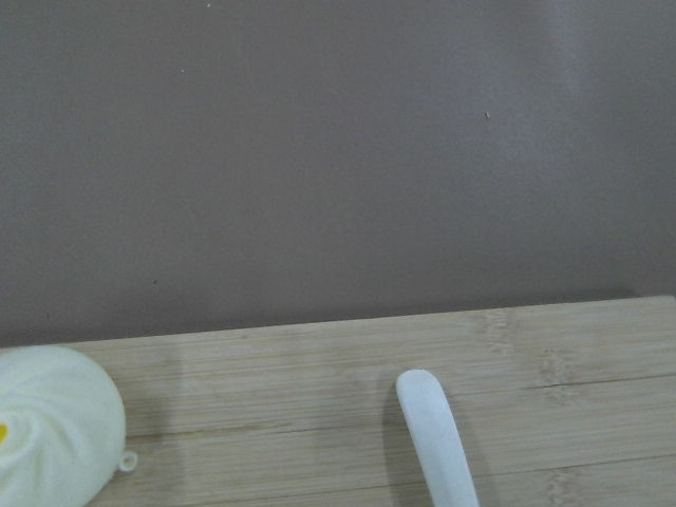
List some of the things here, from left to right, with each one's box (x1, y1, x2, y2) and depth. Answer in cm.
- bamboo cutting board: [69, 297, 676, 507]; 20.1 cm
- white plastic handle: [396, 370, 478, 507]; 18.6 cm

